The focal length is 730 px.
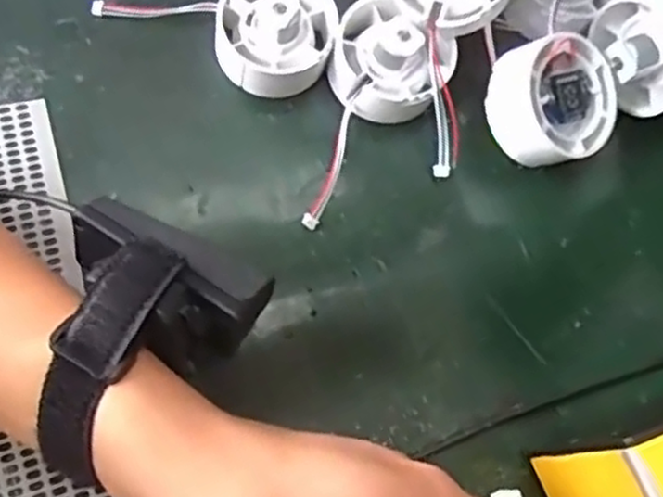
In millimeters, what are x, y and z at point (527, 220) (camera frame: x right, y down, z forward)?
(86, -12, 343)

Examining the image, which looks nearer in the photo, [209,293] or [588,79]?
[209,293]

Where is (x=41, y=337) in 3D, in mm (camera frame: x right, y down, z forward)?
(-92, 28, 221)

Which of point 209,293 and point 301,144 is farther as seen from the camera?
point 301,144

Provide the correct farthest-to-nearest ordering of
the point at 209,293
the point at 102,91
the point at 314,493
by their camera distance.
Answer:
the point at 102,91 → the point at 209,293 → the point at 314,493

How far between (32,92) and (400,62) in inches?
6.60

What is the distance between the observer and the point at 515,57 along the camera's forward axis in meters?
0.335

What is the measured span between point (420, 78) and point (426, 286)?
0.098 metres

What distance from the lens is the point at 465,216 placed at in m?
0.335

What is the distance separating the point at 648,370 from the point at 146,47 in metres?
0.267

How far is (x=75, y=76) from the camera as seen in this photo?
0.330m

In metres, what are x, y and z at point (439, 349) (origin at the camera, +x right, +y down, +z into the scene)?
(0.045, 0.042, 0.315)

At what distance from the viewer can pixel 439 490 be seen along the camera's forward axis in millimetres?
227

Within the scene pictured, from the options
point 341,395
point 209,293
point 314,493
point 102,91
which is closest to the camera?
point 314,493

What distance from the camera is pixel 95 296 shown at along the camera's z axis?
0.726 ft

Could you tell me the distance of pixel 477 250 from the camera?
0.331 m

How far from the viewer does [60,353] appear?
21.4cm

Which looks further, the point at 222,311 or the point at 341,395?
the point at 341,395

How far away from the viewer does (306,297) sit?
0.307m

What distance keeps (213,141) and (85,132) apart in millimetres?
59

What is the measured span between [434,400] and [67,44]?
0.233 meters

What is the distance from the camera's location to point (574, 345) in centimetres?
32.7

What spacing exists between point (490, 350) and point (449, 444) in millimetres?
44
